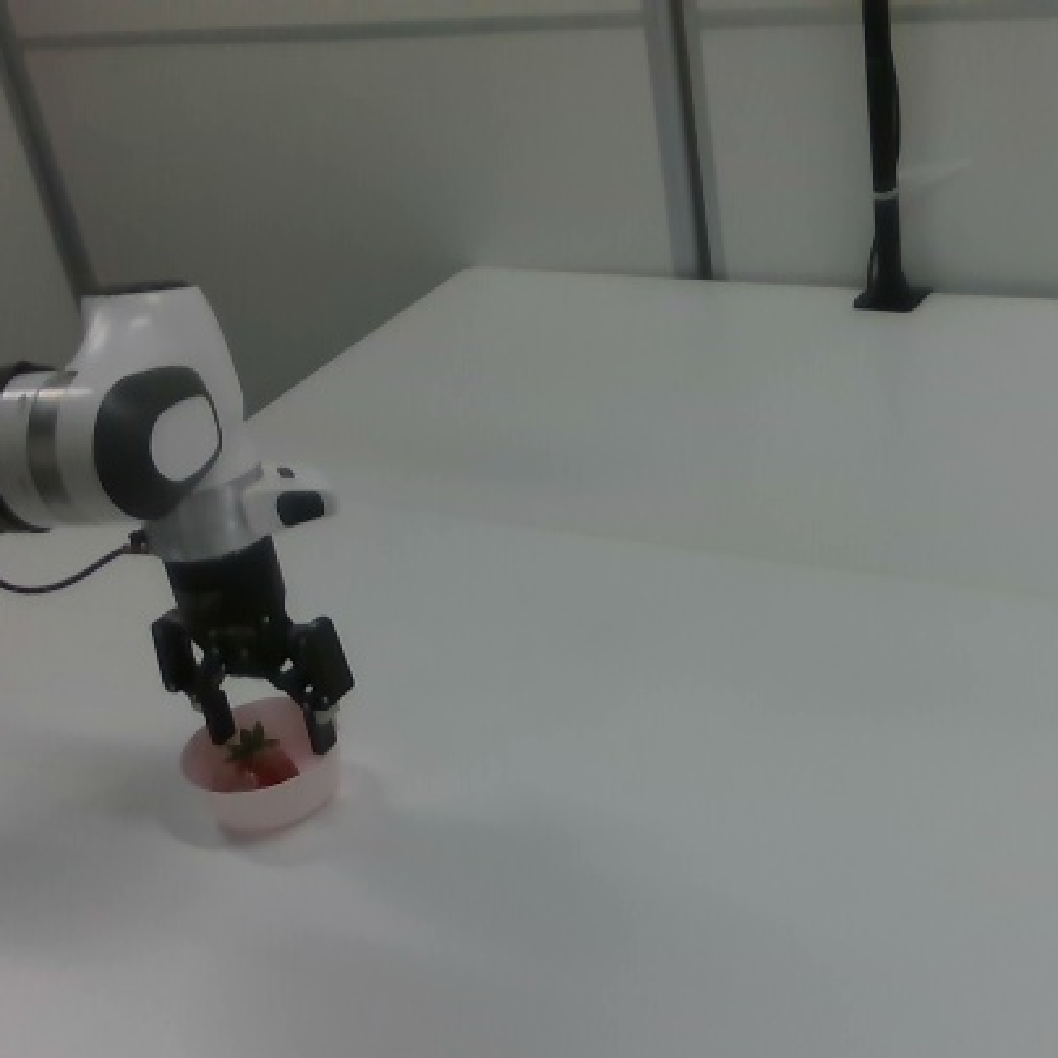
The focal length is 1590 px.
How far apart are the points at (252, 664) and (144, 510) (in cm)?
18.6
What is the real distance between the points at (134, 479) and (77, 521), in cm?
5.6
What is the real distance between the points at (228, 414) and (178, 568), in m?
0.12
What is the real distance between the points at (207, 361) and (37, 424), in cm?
12.5
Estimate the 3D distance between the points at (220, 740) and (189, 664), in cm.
6.1
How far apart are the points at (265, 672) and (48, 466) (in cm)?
23.8
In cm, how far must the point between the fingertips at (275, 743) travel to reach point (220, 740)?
4.4
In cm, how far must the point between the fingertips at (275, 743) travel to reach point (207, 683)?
6.8
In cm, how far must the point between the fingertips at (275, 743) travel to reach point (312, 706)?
7.0
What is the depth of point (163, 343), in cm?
99.5
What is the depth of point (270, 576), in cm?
110.8
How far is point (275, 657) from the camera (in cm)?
112.5
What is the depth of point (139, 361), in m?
0.97
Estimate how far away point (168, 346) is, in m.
1.00
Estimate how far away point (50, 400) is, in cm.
94.8
